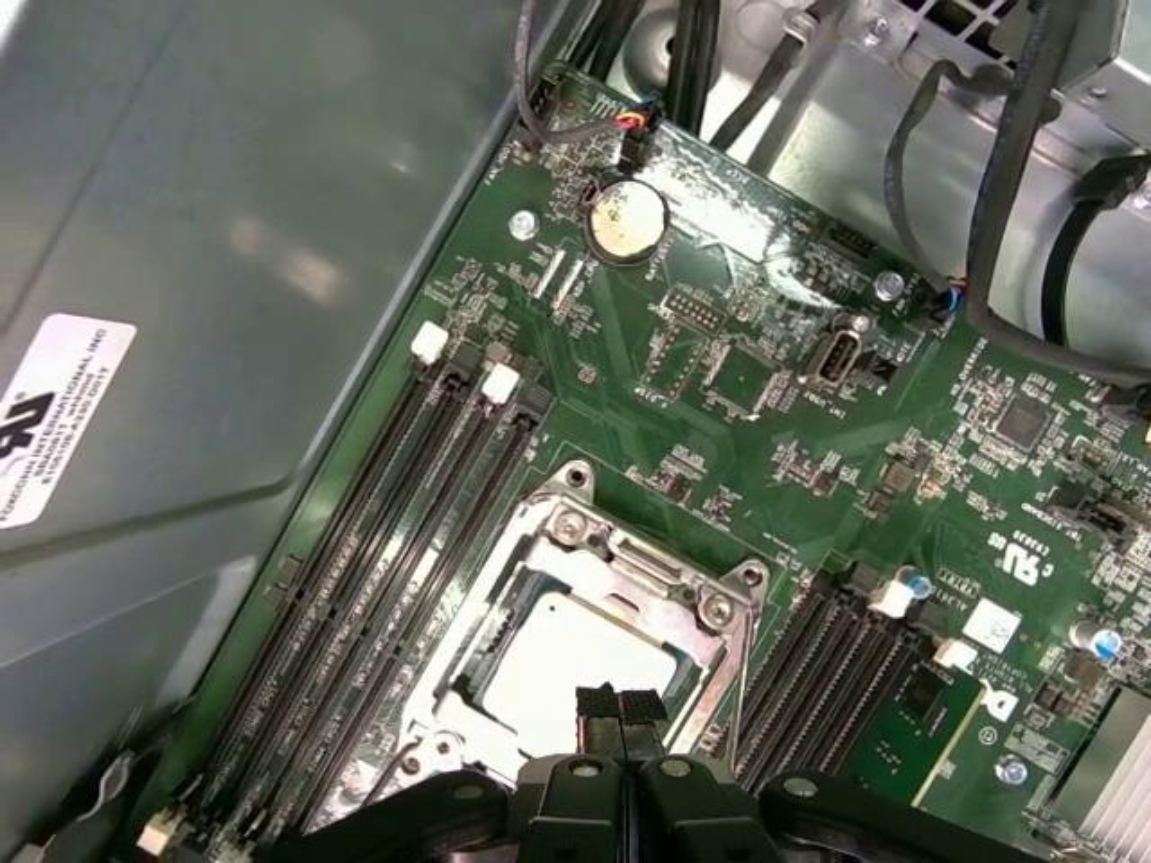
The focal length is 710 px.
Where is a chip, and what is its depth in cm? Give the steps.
Location: (1020, 427)
Opposite edges: (1010, 443), (1036, 402)
Span in the image = √((1036 - 1010)² + (443 - 402)²) = 49 px
Real span ≈ 1.3 cm
Depth = focal length × real span / span in the image = 710 × 1.3 / 49 = 18.8 cm
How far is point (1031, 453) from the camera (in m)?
0.196
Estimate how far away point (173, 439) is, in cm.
11.9
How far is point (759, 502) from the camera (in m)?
0.197
